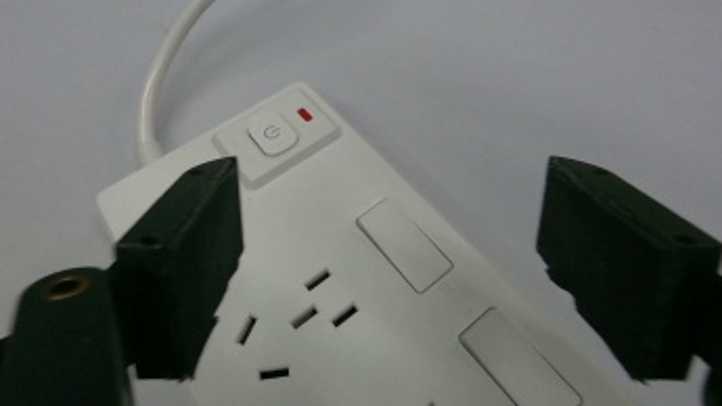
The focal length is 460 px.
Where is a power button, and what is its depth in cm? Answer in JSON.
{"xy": [273, 134], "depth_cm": 15.7}
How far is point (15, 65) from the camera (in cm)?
22.3
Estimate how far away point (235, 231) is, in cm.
9.1
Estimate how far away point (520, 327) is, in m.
0.118
